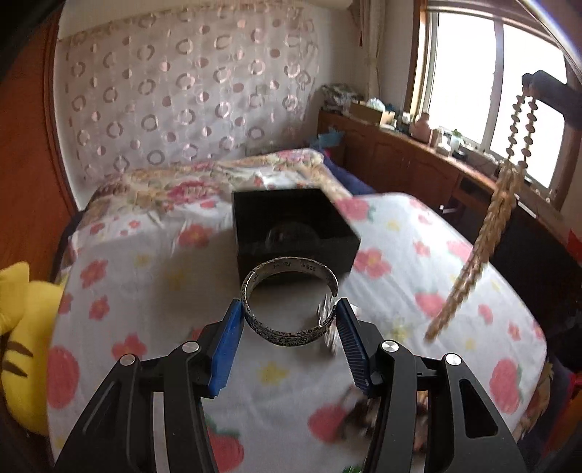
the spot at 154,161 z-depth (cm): 156.9
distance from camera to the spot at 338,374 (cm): 16.9
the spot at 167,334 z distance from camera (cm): 18.2
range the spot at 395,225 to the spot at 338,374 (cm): 27.7
